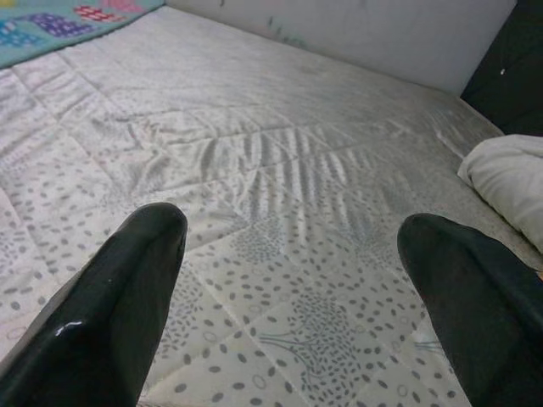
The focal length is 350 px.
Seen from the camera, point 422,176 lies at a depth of 70 cm.
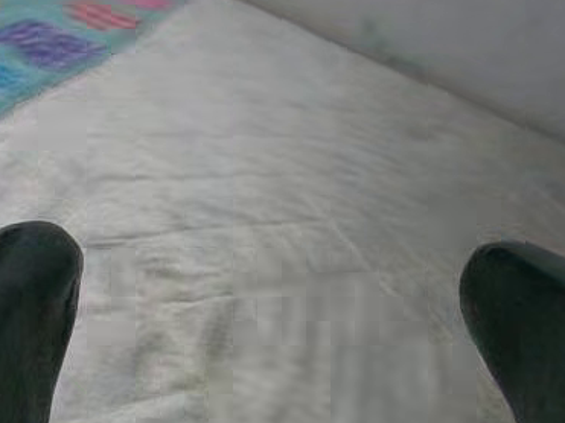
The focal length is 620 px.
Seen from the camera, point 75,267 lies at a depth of 10 cm.
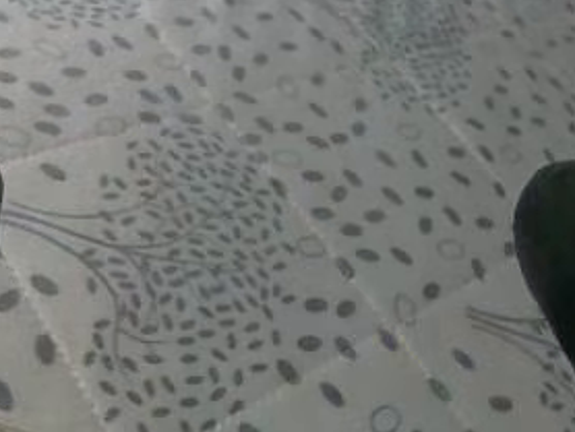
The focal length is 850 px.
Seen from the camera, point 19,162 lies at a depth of 27 cm.
